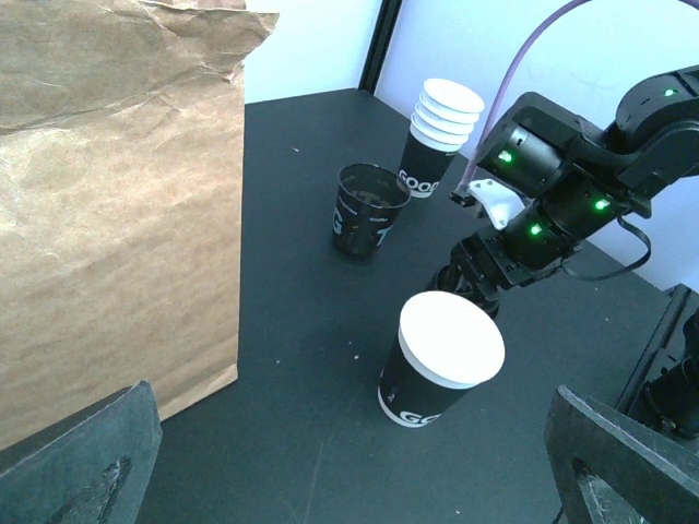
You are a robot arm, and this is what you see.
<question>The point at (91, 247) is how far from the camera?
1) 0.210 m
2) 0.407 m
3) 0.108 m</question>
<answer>1</answer>
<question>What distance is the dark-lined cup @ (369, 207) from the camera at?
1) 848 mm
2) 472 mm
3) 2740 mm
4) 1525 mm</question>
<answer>2</answer>
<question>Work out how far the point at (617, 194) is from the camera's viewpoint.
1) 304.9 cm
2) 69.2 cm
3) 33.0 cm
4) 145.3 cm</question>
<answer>3</answer>
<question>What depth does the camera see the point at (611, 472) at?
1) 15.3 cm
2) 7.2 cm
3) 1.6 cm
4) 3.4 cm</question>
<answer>2</answer>
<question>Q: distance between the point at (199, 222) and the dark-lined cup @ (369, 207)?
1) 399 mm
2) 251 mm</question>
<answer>2</answer>
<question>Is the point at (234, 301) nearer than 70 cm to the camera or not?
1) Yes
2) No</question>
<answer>1</answer>
